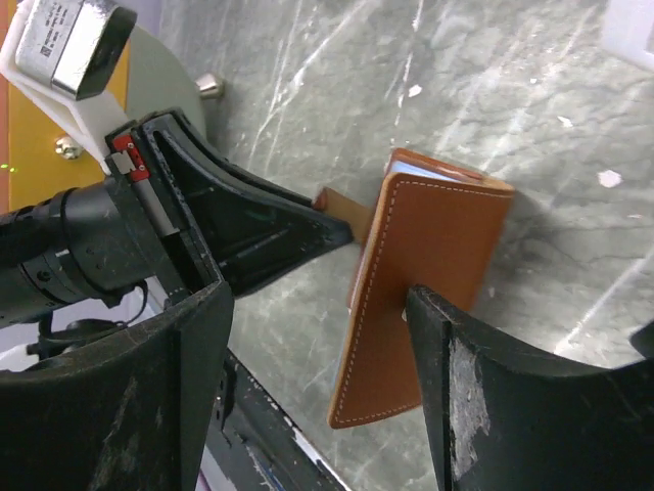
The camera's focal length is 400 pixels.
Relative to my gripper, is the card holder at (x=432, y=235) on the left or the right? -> That's right.
